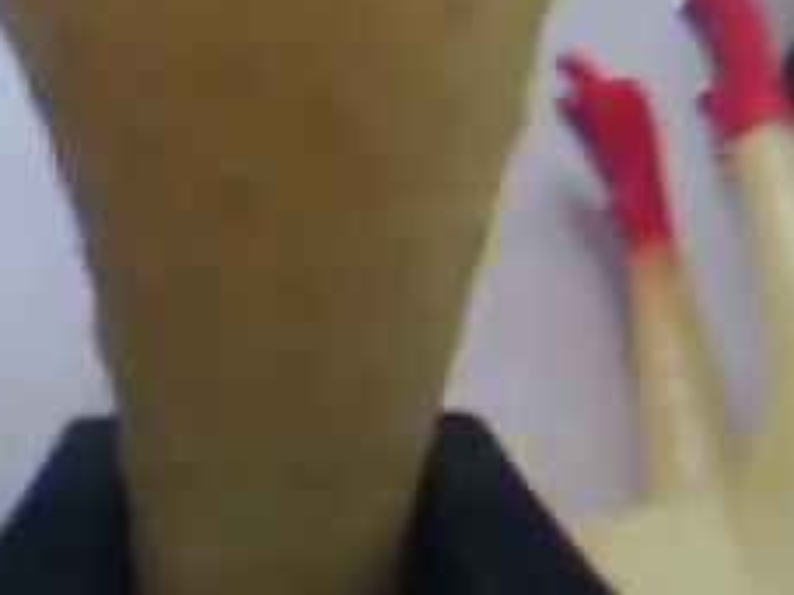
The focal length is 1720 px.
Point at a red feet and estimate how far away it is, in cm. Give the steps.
Pixel: (606, 110)
Opposite edges: (583, 58), (667, 239)
Apparent span = sqrt((667 - 583)^2 + (239 - 58)^2) = 200 px
Actual span ≈ 4.5 cm
Distance from the camera = focal length * actual span / apparent span = 1720 * 4.5 / 200 = 38.7 cm
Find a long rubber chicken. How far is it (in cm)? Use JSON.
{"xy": [785, 565], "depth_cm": 26.4}
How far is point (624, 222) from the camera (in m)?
0.363
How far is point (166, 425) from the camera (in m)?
0.094
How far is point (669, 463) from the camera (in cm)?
33.8
